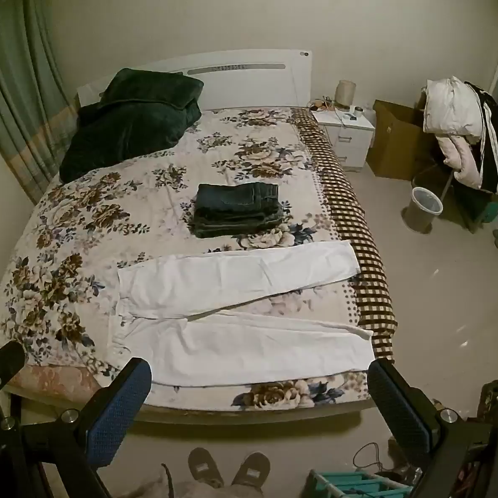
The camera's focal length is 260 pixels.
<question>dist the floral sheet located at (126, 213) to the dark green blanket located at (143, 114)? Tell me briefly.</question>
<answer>Close to 68.7 cm.</answer>
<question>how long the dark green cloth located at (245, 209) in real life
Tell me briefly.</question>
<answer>Estimated 31.2 cm.</answer>
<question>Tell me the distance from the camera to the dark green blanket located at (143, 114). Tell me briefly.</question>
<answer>Somewhere near 112.2 cm.</answer>
